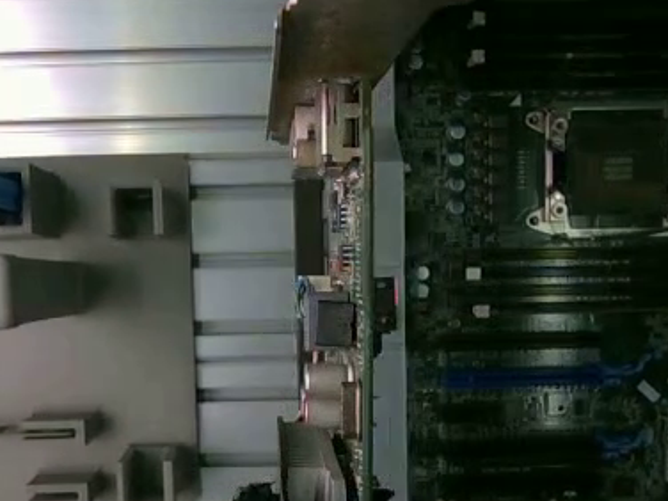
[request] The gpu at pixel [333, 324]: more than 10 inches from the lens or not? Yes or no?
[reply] No.
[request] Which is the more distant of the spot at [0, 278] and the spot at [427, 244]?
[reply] The spot at [427, 244].
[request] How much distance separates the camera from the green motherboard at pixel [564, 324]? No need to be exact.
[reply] 16 inches.
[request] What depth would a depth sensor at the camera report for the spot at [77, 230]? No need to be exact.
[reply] 16 inches.
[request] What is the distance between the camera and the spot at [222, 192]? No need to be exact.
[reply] 16 inches.
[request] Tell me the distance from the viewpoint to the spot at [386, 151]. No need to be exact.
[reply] 10 inches.
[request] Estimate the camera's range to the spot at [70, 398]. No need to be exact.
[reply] 15 inches.
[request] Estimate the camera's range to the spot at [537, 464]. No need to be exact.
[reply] 16 inches.
